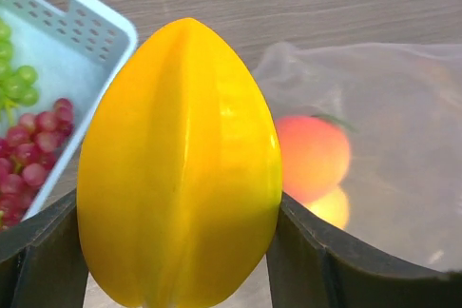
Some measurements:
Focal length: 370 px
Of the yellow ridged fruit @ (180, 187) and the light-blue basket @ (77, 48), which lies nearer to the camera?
The yellow ridged fruit
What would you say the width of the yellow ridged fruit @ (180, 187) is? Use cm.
Roughly 6.5 cm
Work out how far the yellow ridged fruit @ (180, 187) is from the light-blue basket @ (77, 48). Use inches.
Roughly 12.0 in
